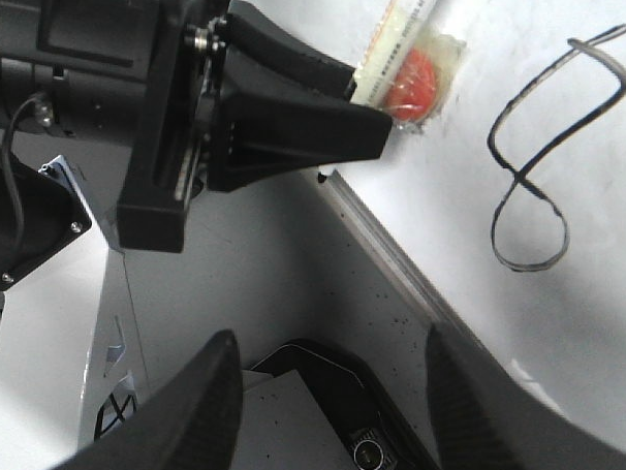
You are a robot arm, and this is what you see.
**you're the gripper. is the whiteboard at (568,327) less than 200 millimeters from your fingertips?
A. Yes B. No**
A

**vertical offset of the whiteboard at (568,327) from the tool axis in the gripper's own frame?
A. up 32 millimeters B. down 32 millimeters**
B

